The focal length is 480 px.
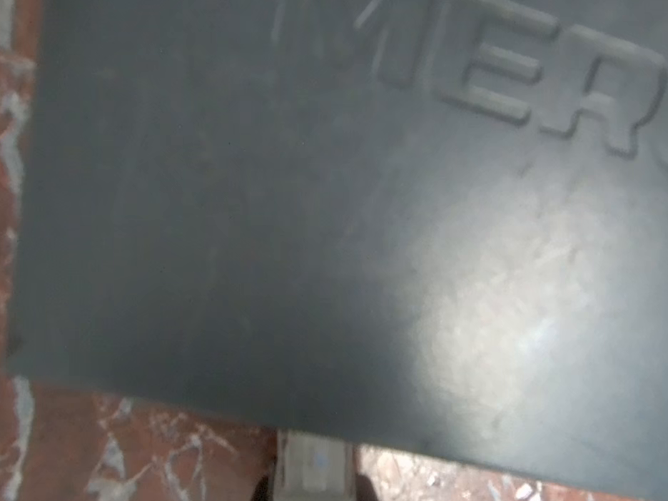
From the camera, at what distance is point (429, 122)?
0.062 m

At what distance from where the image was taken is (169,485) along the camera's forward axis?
0.315 ft

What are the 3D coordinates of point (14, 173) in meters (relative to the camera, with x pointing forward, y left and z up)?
(0.077, 0.053, 0.012)

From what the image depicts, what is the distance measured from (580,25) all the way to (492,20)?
0.011 m

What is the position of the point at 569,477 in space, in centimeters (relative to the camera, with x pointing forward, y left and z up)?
(7.5, -3.5, -3.2)

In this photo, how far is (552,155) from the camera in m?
0.064

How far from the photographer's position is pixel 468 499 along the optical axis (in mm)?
105

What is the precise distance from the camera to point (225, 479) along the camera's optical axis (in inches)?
3.81

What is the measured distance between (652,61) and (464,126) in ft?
0.081

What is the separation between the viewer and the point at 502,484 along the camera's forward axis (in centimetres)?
10.4

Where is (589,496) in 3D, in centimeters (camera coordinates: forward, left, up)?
(10.8, -5.5, -4.9)

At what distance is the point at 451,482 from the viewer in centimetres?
10.3

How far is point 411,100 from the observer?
6.1 cm

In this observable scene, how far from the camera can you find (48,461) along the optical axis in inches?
3.61
